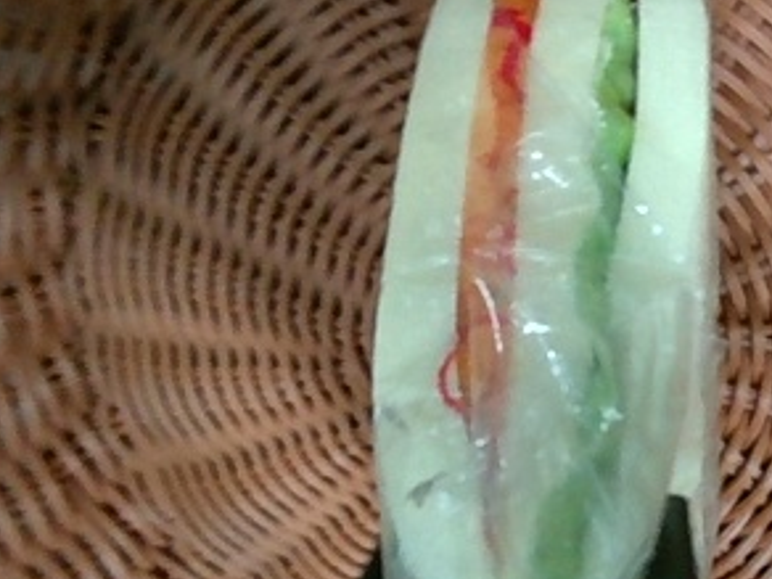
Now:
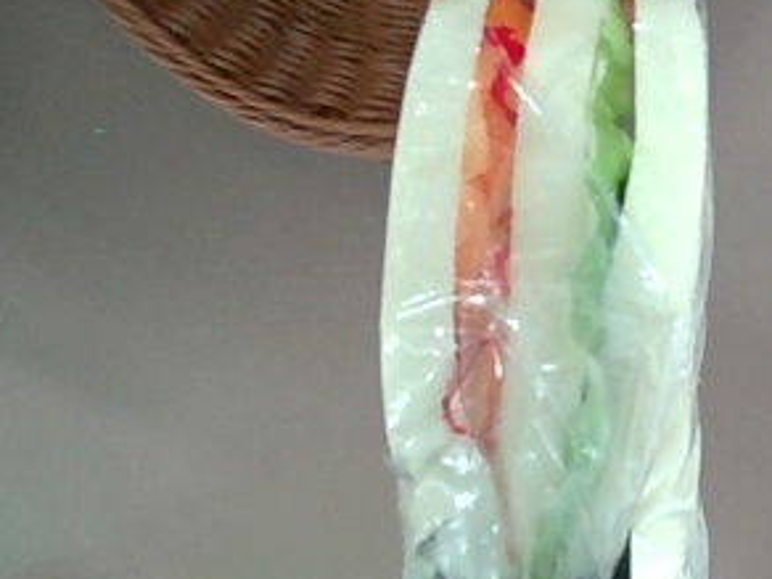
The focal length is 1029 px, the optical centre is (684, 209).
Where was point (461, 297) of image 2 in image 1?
moved
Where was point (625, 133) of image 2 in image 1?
moved
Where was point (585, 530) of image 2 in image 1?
moved
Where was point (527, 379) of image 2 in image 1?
moved
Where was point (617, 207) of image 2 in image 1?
moved
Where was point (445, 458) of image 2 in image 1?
moved
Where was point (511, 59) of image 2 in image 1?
moved
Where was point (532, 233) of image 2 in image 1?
moved
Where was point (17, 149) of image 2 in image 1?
out of view
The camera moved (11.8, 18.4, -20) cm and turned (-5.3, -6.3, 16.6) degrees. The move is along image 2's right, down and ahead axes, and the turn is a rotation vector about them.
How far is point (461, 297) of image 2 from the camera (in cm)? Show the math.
In image 1: it moved, so can't triangulate
Estimated depth: about 12.8 cm
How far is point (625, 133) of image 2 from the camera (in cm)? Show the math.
In image 1: it moved, so can't triangulate
Estimated depth: about 14.1 cm
